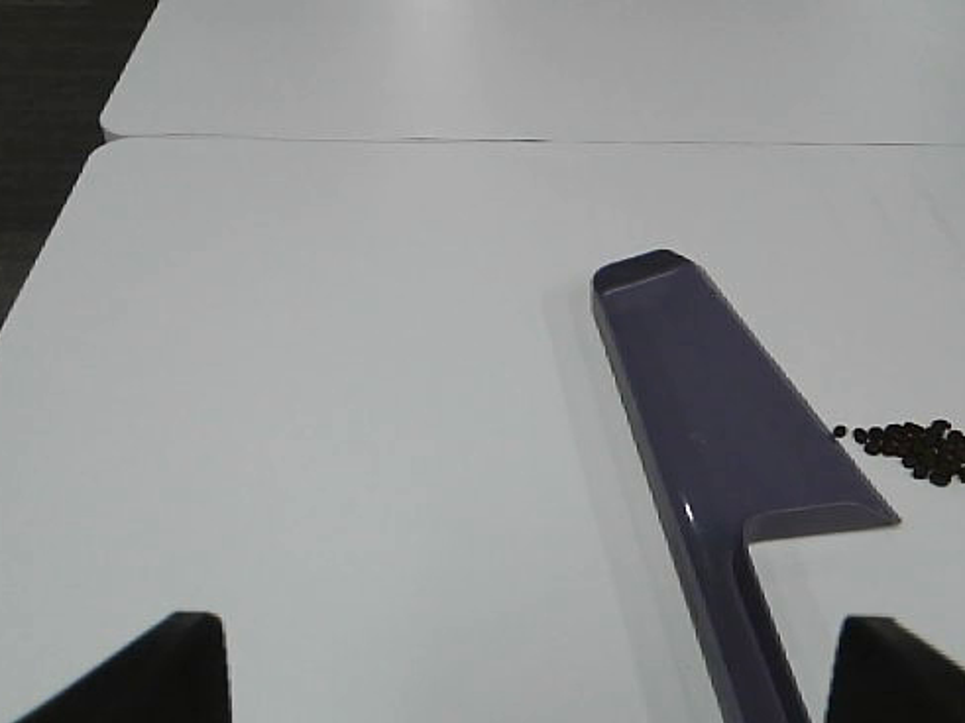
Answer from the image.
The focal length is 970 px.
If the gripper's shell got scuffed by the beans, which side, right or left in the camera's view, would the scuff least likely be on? left
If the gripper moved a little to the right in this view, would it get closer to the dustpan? yes
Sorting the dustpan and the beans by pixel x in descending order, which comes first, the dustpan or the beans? the beans
